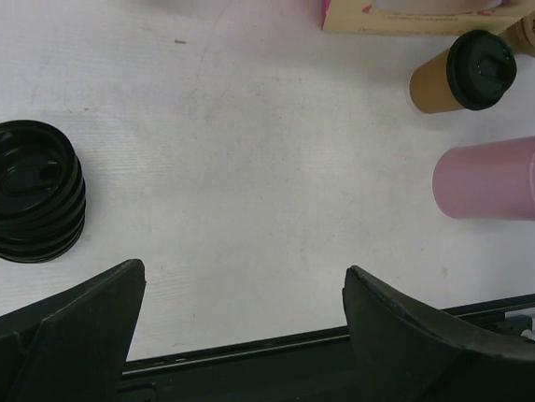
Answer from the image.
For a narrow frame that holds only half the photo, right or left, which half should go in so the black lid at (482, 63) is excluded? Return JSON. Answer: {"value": "left"}
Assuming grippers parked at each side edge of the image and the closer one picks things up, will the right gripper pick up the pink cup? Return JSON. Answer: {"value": "yes"}
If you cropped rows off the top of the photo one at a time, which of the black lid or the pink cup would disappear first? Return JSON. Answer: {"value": "the black lid"}
